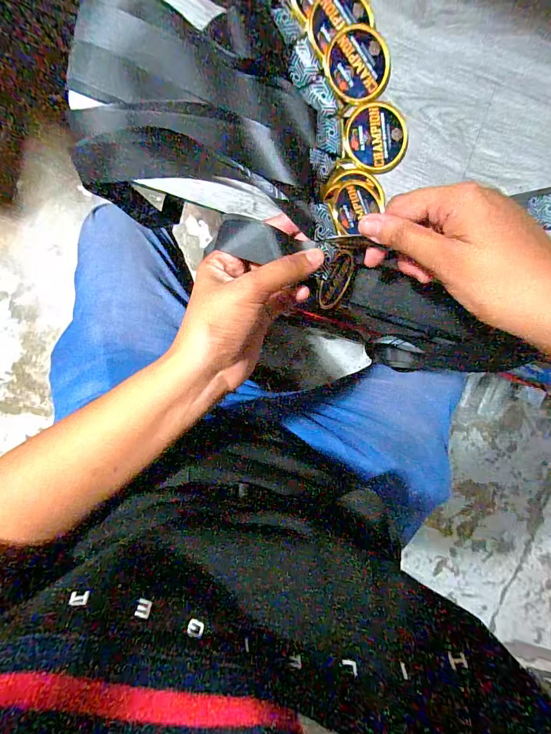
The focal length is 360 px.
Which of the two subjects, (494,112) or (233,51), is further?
(494,112)

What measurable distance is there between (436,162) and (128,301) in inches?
13.91

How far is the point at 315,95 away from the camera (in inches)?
10.23

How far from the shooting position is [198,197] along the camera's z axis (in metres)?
0.274

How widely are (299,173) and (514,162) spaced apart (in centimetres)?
18.3

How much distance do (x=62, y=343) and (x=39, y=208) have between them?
0.816 m

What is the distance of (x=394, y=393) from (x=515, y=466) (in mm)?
952

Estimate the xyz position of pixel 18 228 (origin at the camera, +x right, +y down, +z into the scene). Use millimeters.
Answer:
(-733, -396, 1013)

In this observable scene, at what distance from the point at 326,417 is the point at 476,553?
3.708ft

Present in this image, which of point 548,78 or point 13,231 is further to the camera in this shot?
point 13,231

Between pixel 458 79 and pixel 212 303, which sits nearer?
pixel 212 303

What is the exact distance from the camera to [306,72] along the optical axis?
0.255 m

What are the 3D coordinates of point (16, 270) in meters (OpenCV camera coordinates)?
(-0.764, -0.283, 1.047)

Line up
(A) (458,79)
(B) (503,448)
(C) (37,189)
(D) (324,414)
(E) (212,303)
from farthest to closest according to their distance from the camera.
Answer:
(B) (503,448) > (C) (37,189) > (D) (324,414) > (A) (458,79) > (E) (212,303)

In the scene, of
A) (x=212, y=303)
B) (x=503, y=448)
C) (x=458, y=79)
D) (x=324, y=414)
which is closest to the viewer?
(x=212, y=303)

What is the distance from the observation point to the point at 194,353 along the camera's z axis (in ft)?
0.714

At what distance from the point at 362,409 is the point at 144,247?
356 mm

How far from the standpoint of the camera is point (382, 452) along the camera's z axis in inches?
16.77

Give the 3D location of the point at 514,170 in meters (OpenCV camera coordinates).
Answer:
(0.194, -0.159, 0.287)

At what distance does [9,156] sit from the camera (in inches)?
36.97

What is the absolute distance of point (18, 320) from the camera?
104.9 cm

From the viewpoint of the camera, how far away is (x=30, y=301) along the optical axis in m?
1.048

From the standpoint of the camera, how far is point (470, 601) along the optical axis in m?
1.214
